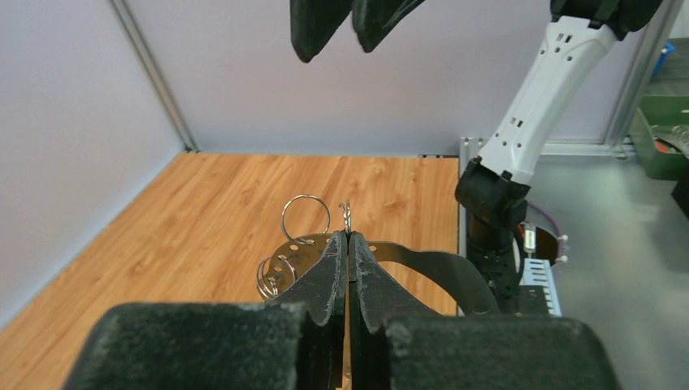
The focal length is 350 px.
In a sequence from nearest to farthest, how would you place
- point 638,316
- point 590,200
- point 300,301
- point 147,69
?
point 300,301 < point 638,316 < point 590,200 < point 147,69

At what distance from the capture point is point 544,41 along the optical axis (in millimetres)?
405

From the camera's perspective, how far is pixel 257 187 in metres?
0.763

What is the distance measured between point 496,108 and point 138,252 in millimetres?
767

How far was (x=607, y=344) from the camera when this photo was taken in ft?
1.374

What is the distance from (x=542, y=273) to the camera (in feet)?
1.659

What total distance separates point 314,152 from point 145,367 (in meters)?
0.892

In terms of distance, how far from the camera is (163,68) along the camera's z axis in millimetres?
844

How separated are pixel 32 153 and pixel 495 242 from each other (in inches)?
31.34

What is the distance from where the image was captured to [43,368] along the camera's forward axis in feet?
1.645

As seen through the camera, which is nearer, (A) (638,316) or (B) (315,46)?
(B) (315,46)

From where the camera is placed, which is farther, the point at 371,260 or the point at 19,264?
the point at 19,264

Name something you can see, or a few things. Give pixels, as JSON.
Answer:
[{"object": "keyring", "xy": [290, 238]}]

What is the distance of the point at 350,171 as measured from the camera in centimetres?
76.3

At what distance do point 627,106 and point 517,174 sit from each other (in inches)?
15.87

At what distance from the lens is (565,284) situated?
1.598 ft

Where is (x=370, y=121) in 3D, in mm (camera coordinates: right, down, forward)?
(45, -178, 816)

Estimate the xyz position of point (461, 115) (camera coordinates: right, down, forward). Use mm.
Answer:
(238, -178, 758)
